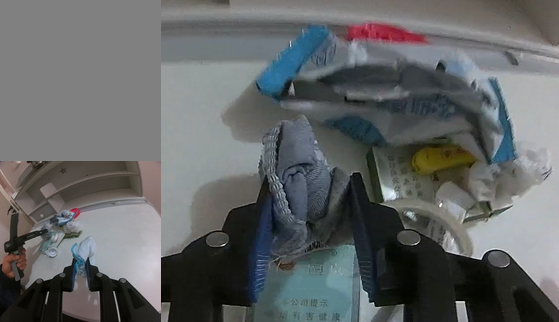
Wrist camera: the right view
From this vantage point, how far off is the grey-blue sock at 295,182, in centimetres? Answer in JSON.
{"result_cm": 11.3}
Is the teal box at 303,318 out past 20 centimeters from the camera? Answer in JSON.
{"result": false}
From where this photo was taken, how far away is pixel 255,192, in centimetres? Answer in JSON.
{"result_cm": 15.5}
